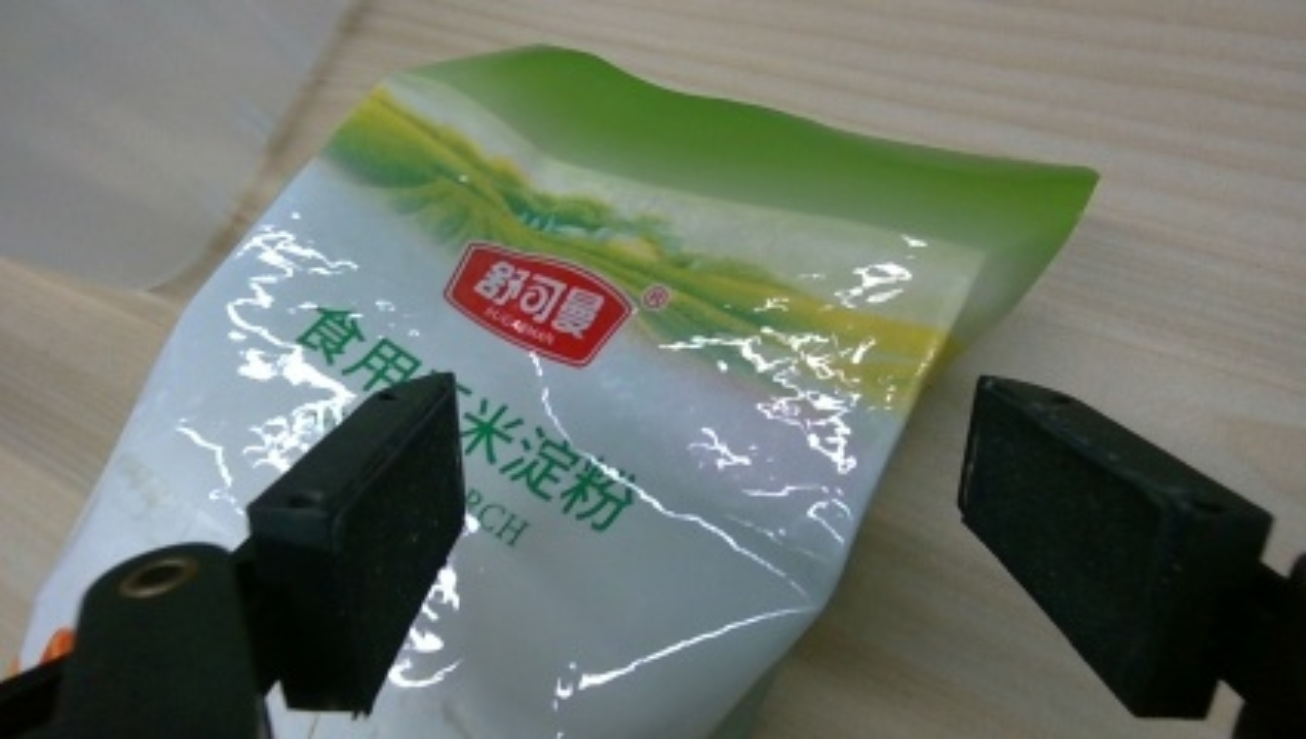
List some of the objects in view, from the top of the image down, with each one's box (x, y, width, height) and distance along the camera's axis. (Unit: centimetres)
- translucent plastic container: [0, 0, 351, 286], 16.5 cm
- green white plastic bag: [28, 49, 1069, 690], 11.8 cm

